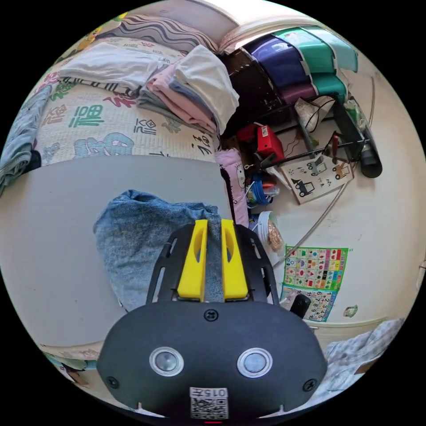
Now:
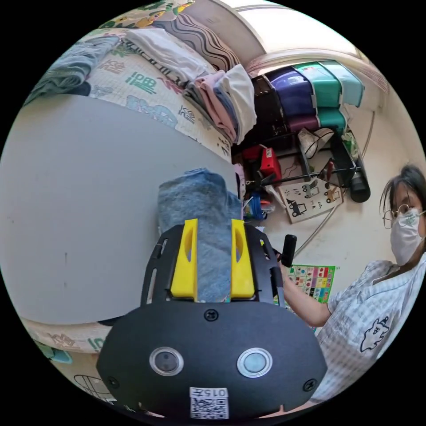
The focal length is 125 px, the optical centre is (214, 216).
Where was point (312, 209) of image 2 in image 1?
[320, 187]
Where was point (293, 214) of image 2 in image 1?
[301, 194]
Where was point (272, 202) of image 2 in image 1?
[276, 183]
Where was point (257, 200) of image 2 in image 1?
[259, 184]
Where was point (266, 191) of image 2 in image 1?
[267, 173]
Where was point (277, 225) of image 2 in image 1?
[284, 207]
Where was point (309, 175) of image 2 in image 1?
[312, 152]
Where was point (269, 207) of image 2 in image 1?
[273, 190]
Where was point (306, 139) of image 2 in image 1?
[304, 110]
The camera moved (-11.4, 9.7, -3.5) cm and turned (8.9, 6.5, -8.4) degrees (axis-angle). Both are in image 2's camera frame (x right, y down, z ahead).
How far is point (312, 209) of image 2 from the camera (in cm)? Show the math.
In image 1: (320, 187)
Lens distortion: too large to triangulate
Depth ≈ 108.5 cm
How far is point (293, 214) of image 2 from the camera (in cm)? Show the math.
In image 1: (301, 194)
Lens distortion: too large to triangulate
Depth ≈ 119.2 cm
